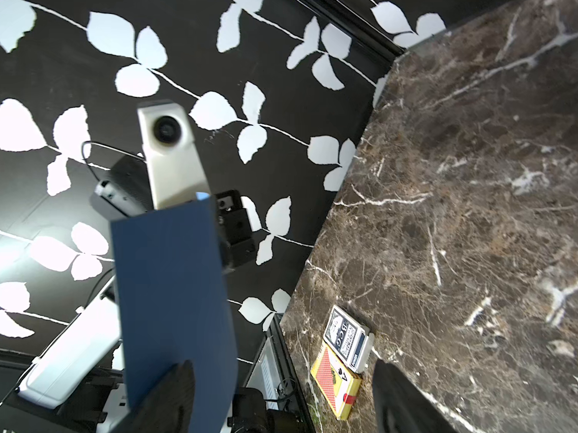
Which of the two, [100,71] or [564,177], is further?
[100,71]

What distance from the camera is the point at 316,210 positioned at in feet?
2.416

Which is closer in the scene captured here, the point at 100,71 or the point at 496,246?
the point at 496,246

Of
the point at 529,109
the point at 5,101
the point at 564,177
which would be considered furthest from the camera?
the point at 5,101

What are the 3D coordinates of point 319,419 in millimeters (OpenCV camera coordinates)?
(54, 339, 451)

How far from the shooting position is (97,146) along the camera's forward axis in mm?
565

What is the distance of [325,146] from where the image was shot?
0.698m

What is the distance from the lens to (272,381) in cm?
64.7

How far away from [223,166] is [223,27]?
0.928 feet

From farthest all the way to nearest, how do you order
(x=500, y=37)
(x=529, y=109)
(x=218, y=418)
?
(x=500, y=37) > (x=529, y=109) > (x=218, y=418)

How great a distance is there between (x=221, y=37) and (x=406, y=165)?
18.56 inches

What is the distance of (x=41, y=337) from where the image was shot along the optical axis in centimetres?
62.3

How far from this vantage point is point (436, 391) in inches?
11.83

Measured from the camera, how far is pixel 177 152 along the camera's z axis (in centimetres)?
20.2

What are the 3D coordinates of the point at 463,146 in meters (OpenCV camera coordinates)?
(0.250, -0.093, 0.384)

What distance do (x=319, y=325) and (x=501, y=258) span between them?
0.357 m

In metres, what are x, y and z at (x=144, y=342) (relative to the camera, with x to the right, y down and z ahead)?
(-0.046, 0.037, 0.078)

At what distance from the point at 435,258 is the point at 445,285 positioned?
37 millimetres

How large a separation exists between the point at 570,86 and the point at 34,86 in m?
0.857

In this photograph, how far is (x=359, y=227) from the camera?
0.546m

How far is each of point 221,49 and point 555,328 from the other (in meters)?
0.685

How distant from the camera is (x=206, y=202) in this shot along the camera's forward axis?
0.130 m

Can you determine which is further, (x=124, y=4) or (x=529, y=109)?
(x=124, y=4)
